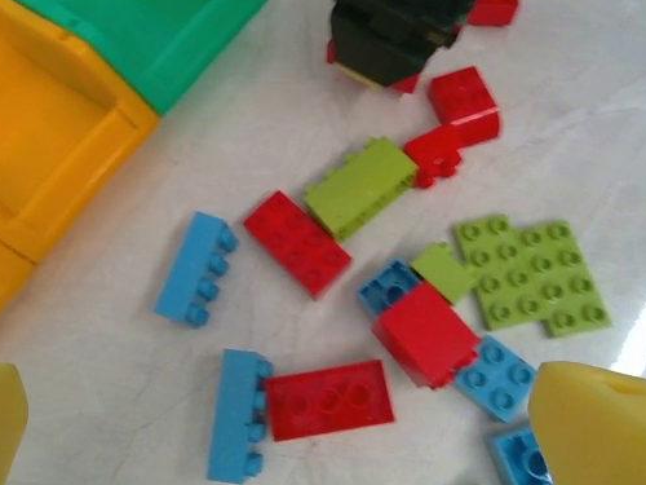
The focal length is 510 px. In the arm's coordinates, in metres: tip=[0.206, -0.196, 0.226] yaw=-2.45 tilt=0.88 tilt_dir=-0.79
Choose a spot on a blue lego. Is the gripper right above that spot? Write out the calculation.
Blue lego: at (496, 380)
Spot straight below the gripper: (318, 411)
Error right in the image ~ 0.093 m
Error up in the image ~ 0.012 m
Image right, in the arm's axes = (cos(yaw), sin(yaw)) = (cos(-2.45), sin(-2.45)) = (-0.770, -0.638)
Image up, in the arm's axes = (-sin(yaw), cos(yaw)) = (0.638, -0.770)
Move = error right * image right + error up * image up = 0.093 * (-0.770, -0.638) + 0.012 * (0.638, -0.770) = (-0.064, -0.069) m
New position = tip + move = (0.206, -0.196) + (-0.064, -0.069) = (0.142, -0.265) m
Distance to move = sqrt((-0.064)**2 + (-0.069)**2) = 0.094 m
Lined up (within 0.02 m)? 0.094 >= 0.02, so no
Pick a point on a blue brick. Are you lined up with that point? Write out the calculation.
Blue brick: at (235, 462)
Spot straight below the gripper: (318, 411)
Error right in the image ~ -0.041 m
Error up in the image ~ -0.023 m
Image right, in the arm's axes = (cos(yaw), sin(yaw)) = (cos(-2.45), sin(-2.45)) = (-0.770, -0.638)
Image up, in the arm's axes = (-sin(yaw), cos(yaw)) = (0.638, -0.770)
Move = error right * image right + error up * image up = -0.041 * (-0.770, -0.638) + (-0.023) * (0.638, -0.770) = (0.017, 0.044) m
New position = tip + move = (0.206, -0.196) + (0.017, 0.044) = (0.223, -0.152) m
Distance to move = sqrt(0.017**2 + 0.044**2) = 0.047 m
Lined up (within 0.02 m)? 0.047 >= 0.02, so no
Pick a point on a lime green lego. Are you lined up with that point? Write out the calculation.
Lime green lego: at (379, 173)
Spot straight below the gripper: (318, 411)
Error right in the image ~ 0.043 m
Error up in the image ~ 0.128 m
Image right, in the arm's axes = (cos(yaw), sin(yaw)) = (cos(-2.45), sin(-2.45)) = (-0.770, -0.638)
Image up, in the arm's axes = (-sin(yaw), cos(yaw)) = (0.638, -0.770)
Move = error right * image right + error up * image up = 0.043 * (-0.770, -0.638) + 0.128 * (0.638, -0.770) = (0.049, -0.126) m
New position = tip + move = (0.206, -0.196) + (0.049, -0.126) = (0.255, -0.322) m
Distance to move = sqrt(0.049**2 + (-0.126)**2) = 0.135 m
Lined up (within 0.02 m)? 0.135 >= 0.02, so no
